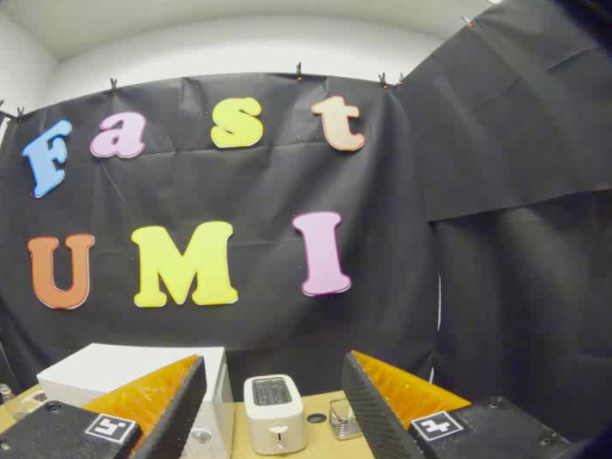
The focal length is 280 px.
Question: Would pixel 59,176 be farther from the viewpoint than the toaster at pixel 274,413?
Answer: Yes.

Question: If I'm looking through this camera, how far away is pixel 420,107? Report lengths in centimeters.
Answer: 97 centimeters.

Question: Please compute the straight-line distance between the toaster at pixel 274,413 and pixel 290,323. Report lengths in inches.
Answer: 16 inches.

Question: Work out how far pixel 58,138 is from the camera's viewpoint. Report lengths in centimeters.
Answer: 72 centimeters.

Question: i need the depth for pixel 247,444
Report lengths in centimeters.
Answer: 47 centimeters.

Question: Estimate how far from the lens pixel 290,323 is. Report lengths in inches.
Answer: 33 inches.

